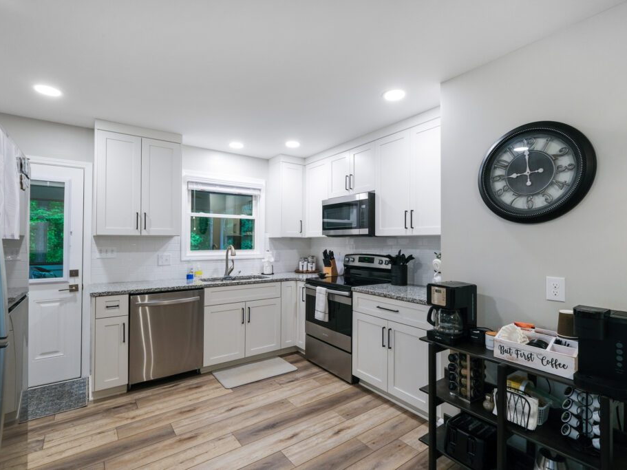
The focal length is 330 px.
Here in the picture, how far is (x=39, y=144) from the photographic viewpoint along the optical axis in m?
3.15

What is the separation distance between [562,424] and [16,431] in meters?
2.31

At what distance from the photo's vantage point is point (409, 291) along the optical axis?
2779 millimetres

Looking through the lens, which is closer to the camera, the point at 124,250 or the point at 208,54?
the point at 208,54

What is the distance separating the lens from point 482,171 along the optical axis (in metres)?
2.06

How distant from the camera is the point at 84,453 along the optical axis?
2.14 metres

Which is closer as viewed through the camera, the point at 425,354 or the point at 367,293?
the point at 425,354

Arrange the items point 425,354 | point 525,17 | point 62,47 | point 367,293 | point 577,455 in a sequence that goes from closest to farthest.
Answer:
point 577,455 → point 525,17 → point 62,47 → point 425,354 → point 367,293

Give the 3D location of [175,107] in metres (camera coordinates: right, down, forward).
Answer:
(-1.17, -1.09, 2.84)

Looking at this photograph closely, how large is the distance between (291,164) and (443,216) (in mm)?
2478

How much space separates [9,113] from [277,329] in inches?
129

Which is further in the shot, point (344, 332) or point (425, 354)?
point (344, 332)

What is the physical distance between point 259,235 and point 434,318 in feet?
9.40

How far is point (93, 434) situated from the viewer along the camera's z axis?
2.36 metres

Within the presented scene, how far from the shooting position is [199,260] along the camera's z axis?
3.98 meters

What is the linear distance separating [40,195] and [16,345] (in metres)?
2.41

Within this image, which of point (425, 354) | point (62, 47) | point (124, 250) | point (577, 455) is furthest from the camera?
point (124, 250)

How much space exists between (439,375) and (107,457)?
224 centimetres

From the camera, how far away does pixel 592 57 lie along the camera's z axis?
1.65 m

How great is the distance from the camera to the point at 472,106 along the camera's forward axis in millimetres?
2166

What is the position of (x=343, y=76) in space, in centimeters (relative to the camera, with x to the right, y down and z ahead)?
(21, -110, 228)

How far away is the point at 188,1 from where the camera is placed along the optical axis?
5.21 ft

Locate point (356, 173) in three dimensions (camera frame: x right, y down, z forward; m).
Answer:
(0.47, -0.67, 3.58)
